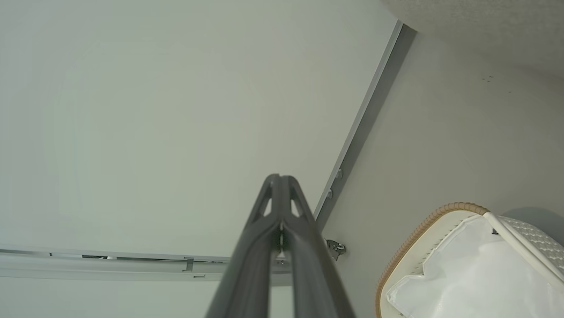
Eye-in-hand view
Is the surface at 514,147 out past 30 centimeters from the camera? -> Yes.
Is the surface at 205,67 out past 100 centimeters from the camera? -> No.
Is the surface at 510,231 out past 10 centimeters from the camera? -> Yes.
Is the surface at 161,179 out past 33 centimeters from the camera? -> Yes.
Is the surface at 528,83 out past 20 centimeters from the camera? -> Yes.
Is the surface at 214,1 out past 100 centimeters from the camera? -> No.
